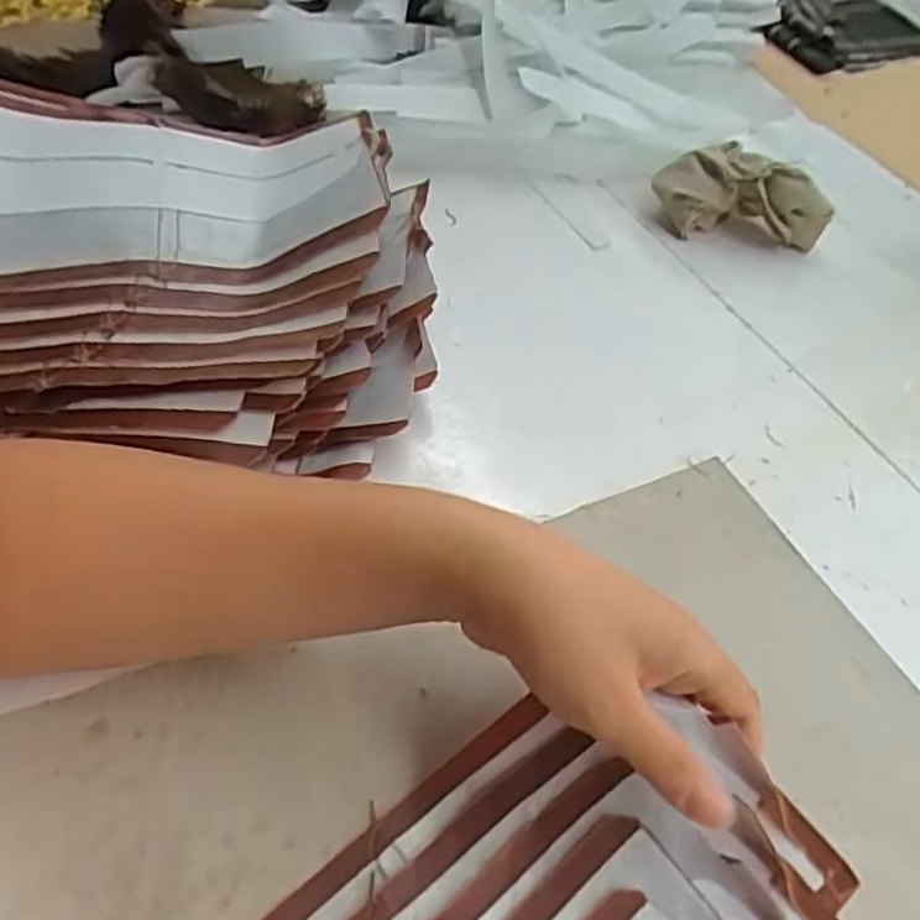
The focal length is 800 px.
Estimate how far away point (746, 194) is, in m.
0.513
